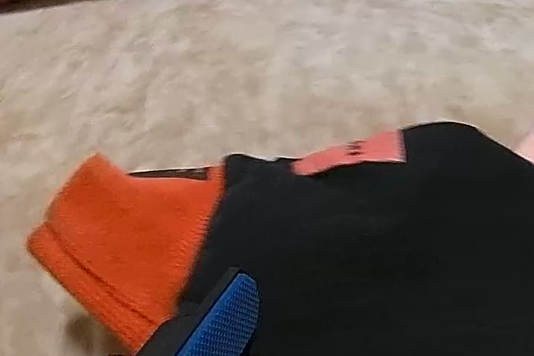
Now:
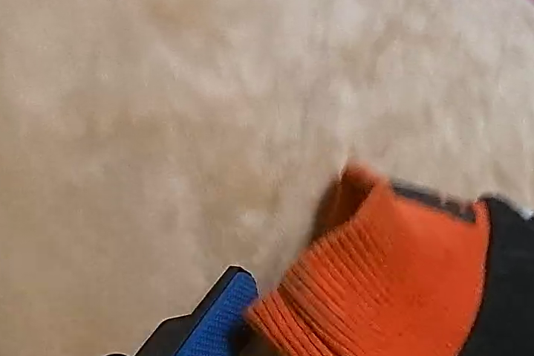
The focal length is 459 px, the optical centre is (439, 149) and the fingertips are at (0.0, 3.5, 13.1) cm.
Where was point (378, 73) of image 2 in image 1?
[147, 102]
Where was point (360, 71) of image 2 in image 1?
[134, 108]
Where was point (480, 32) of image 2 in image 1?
[250, 27]
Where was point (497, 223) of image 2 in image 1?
[229, 171]
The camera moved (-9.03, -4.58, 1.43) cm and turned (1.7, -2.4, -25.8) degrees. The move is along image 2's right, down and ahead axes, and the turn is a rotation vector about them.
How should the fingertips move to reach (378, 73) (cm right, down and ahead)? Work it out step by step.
In image 1: (147, 102)
Lens distortion: too large to triangulate
Estimated depth ≈ 18.9 cm
Right of the camera = (x − centre x) × depth / focal length = (378 − 439) × 18.9 / 459 = -2.5 cm
Down from the camera = (y − centre y) × depth / focal length = (73 − 149) × 18.9 / 459 = -3.1 cm
From the fingertips = (right, down, depth) − fingertips = (-2.5, -3.1, 18.9) − (0.0, 3.5, 13.1) = (-2.5, -6.6, 5.8) cm
Between the fingers? no
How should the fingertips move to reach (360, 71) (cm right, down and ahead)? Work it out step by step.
In image 1: (134, 108)
Lens distortion: too large to triangulate
Estimated depth ≈ 18.4 cm
Right of the camera = (x − centre x) × depth / focal length = (360 − 439) × 18.4 / 459 = -3.2 cm
Down from the camera = (y − centre y) × depth / focal length = (71 − 149) × 18.4 / 459 = -3.1 cm
From the fingertips = (right, down, depth) − fingertips = (-3.2, -3.1, 18.4) − (0.0, 3.5, 13.1) = (-3.2, -6.6, 5.3) cm
Between the fingers? no
